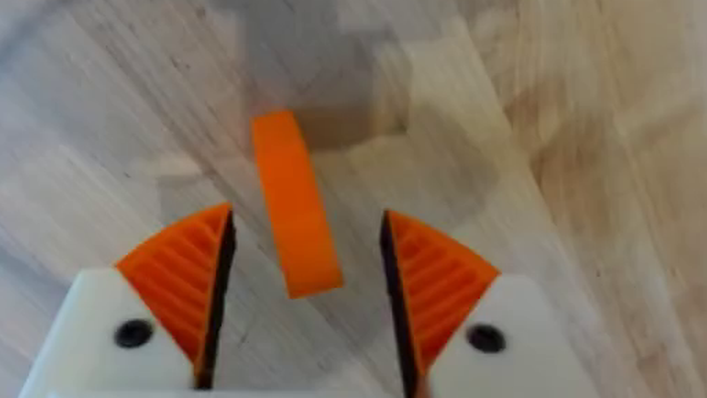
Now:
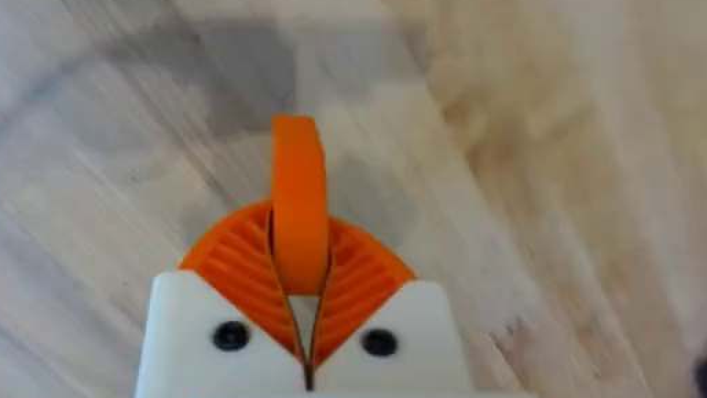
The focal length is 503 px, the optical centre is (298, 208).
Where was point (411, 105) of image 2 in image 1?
[467, 98]
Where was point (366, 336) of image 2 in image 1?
on the gripper
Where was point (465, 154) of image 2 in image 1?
[529, 159]
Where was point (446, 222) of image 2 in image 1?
[496, 236]
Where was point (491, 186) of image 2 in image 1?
[557, 197]
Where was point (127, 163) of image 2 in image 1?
[117, 157]
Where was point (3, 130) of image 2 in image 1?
out of view
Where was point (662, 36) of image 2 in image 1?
out of view
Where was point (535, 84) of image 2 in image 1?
[630, 76]
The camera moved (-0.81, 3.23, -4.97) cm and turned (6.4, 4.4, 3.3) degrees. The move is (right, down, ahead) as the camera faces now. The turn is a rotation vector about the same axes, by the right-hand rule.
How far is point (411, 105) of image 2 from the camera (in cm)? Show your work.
Same point in image 1: (467, 98)
Lens distortion: small
Corrected for the turn = (467, 98) rotated by (-6.4, -4.4, -3.3) degrees = (418, 149)
Parallax in y = 149 - 105 = 44 px
Pixels from centre = 149 - 208 = -59 px
Depth = (focal length * move down - pixels from centre * move ahead) / parallax = (503 * 3.23 - (-59) * (-4.97)) / 44 = (1624.69 - 293.23) / 44 = 1331.46 / 44 = 30.3 cm
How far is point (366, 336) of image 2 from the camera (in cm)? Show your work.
Same point in image 1: it moves with the camera, so can't triangulate
Depth ~ 13.9 cm
